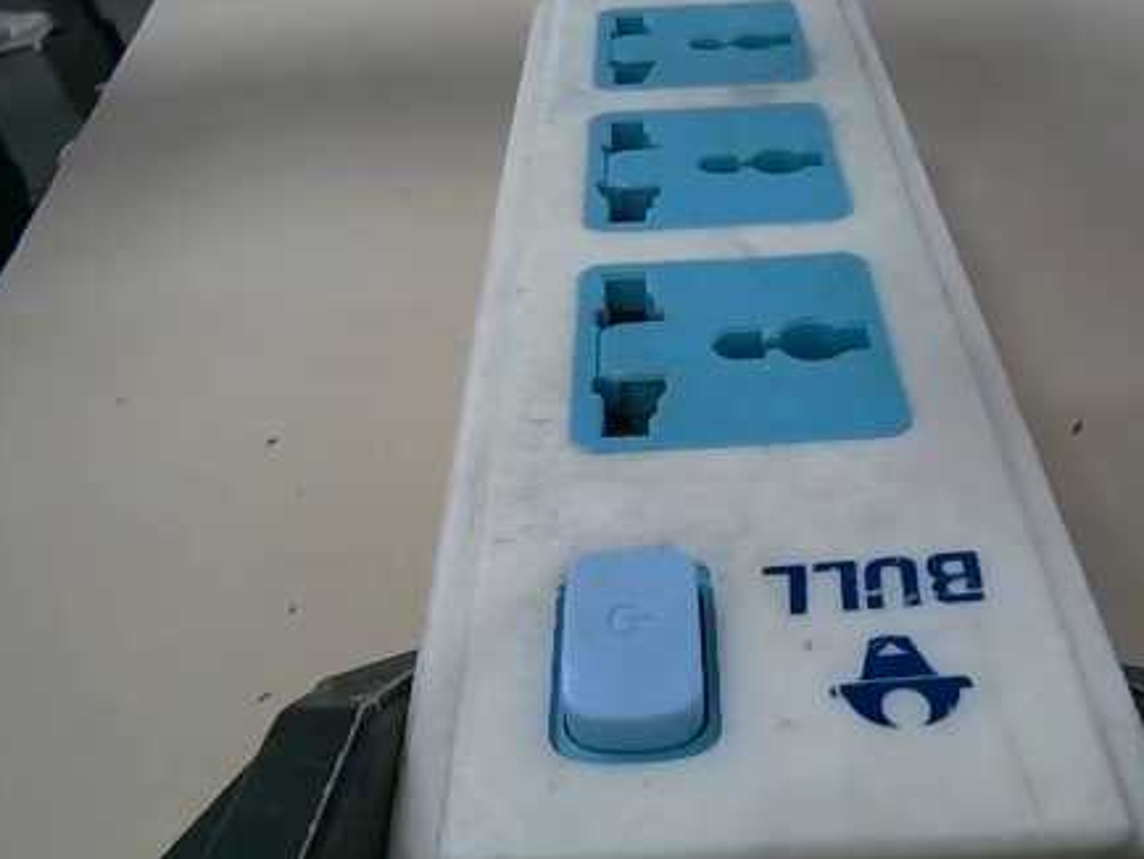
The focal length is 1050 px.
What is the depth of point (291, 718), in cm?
7.6
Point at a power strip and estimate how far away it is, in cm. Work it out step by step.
Pixel: (739, 459)
Edge pixels: (419, 653), (1021, 418)
Apparent size = sqrt((1021 - 419)^2 + (653 - 418)^2) = 646 px
Real size ≈ 5.8 cm
Distance = focal length * real size / apparent size = 1050 * 5.8 / 646 = 9.4 cm
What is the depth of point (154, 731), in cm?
11.8
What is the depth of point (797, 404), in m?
0.099
